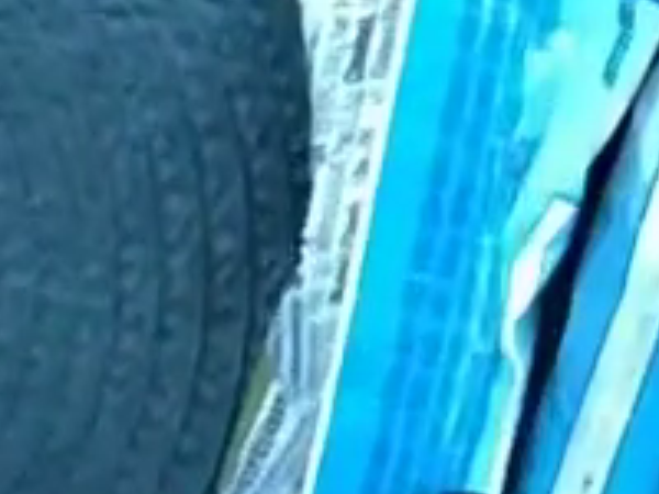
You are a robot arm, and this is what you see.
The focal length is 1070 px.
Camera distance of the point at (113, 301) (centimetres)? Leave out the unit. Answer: 13.3
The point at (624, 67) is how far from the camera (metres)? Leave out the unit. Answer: 0.125
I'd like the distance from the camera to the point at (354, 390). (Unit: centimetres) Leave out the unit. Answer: 11.7
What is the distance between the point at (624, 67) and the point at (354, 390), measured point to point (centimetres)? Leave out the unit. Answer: 4.4
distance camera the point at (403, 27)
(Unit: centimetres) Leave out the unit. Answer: 12.0
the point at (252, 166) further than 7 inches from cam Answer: No.
